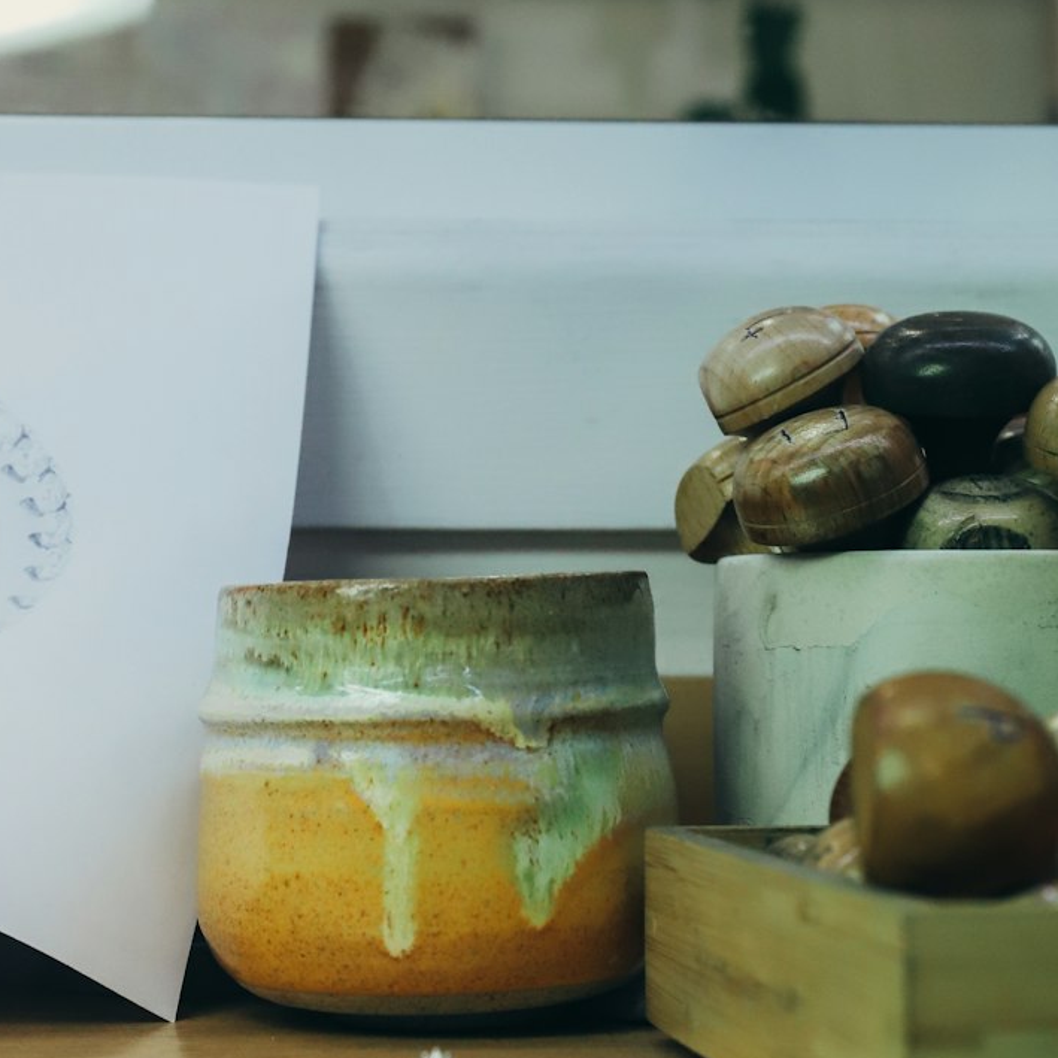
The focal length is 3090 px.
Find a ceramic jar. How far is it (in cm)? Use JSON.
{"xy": [432, 790], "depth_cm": 58.2}
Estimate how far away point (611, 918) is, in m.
0.59
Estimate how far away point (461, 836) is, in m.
0.58
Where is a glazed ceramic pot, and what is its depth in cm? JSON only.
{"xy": [961, 631], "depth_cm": 59.4}
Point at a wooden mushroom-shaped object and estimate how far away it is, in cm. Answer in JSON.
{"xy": [955, 788], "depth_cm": 47.9}
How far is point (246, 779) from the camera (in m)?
0.59
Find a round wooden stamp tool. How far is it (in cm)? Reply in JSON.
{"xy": [827, 476], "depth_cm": 59.6}
